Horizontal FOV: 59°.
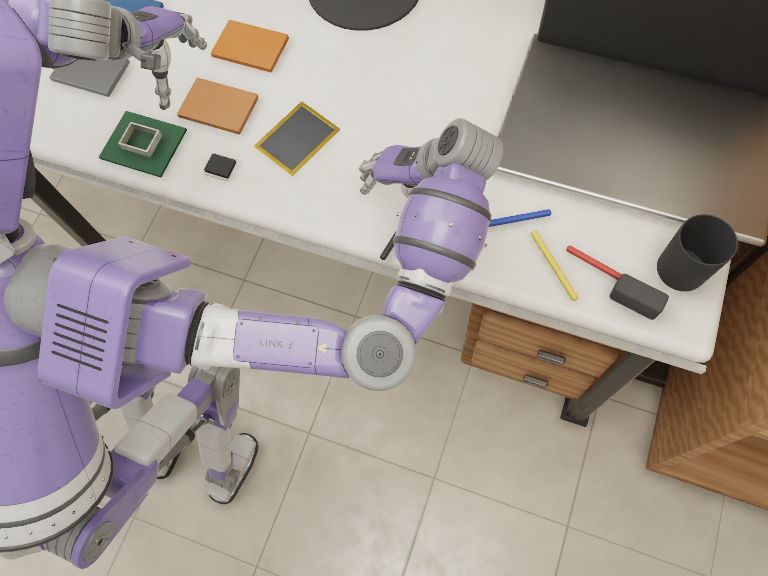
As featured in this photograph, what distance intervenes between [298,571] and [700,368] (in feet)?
3.59

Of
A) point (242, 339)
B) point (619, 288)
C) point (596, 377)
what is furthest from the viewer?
point (596, 377)

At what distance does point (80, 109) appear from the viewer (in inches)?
51.31

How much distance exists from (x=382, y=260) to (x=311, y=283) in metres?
0.83

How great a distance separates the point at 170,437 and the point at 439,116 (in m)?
0.77

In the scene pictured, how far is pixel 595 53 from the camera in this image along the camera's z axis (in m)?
1.26

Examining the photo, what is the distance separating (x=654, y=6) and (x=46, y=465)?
117.4 centimetres

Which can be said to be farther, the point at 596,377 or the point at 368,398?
the point at 368,398

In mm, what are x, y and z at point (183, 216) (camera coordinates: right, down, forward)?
(-615, -219, 2075)

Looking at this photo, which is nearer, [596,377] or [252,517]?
[596,377]

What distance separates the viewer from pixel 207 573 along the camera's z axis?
1691 millimetres

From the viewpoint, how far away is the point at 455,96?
127.5 cm

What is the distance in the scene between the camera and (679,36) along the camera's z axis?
116.4 cm

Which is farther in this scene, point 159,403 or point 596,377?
point 596,377

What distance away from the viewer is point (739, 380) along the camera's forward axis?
4.255 feet

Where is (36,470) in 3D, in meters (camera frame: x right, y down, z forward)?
(-0.472, 0.248, 0.919)

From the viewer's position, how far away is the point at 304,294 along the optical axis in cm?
196.0

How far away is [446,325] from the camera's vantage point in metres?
1.91

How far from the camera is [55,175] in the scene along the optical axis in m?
2.15

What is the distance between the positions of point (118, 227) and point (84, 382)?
1406mm

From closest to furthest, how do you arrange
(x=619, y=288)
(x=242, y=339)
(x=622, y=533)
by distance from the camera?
(x=242, y=339)
(x=619, y=288)
(x=622, y=533)

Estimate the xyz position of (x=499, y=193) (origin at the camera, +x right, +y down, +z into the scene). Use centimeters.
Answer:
(20.4, -16.7, 119.3)

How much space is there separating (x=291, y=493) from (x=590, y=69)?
123.1cm
